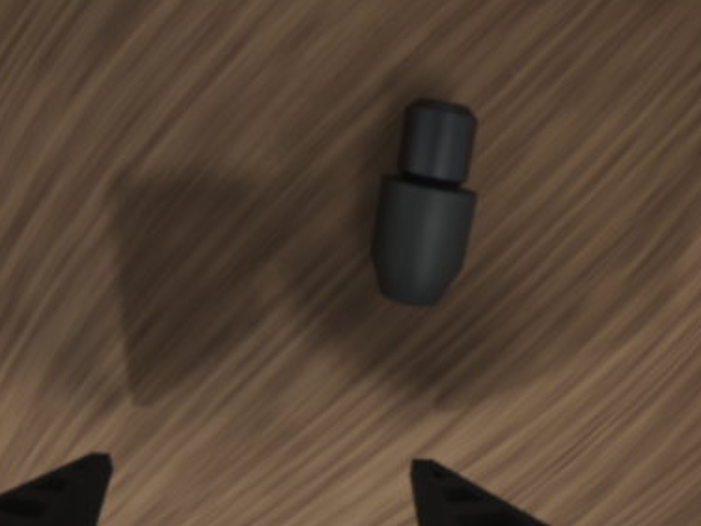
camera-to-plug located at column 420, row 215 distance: 0.076 metres
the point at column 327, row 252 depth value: 0.093 metres
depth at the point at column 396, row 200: 0.077 metres
